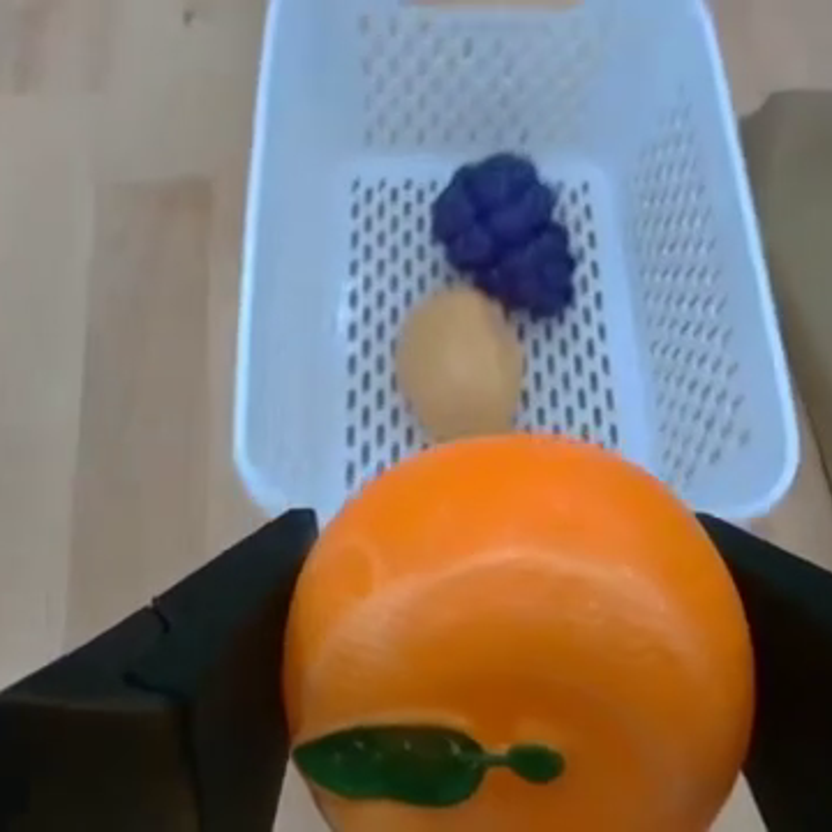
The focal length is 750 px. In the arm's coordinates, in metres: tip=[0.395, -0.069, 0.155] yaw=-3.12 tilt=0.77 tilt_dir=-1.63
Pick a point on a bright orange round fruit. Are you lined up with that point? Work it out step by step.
Bright orange round fruit: pixel (521, 629)
Going straight down, the gripper lands at: (511, 554)
Offset right in the picture ~ -0.005 m
Offset up in the picture ~ -0.016 m
Picture right, in the arm's axes = (cos(yaw), sin(yaw)) = (cos(-3.12), sin(-3.12)) = (-1.000, -0.022)
Picture up, in the arm's axes = (-sin(yaw), cos(yaw)) = (0.022, -1.000)
Move = offset right * picture right + offset up * picture up = -0.005 * (-1.000, -0.022) + (-0.016) * (0.022, -1.000) = (0.005, 0.016) m
Goal = tip + move = (0.395, -0.069) + (0.005, 0.016) = (0.400, -0.053) m
Distance to move = sqrt(0.005**2 + 0.016**2) = 0.017 m
Lined up (within 0.02 m)? 0.017 < 0.02, so yes
